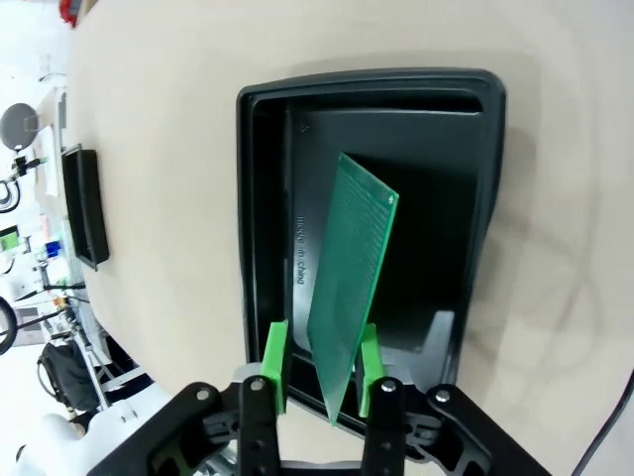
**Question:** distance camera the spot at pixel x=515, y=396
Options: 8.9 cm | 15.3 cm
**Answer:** 15.3 cm

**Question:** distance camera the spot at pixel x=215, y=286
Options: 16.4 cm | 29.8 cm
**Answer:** 29.8 cm

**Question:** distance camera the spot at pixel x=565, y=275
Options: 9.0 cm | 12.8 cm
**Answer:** 12.8 cm

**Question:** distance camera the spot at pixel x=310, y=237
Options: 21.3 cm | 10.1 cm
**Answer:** 21.3 cm

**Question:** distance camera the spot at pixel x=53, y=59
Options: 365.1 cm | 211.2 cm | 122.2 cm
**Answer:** 211.2 cm

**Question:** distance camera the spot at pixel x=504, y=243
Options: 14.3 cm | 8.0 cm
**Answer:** 14.3 cm

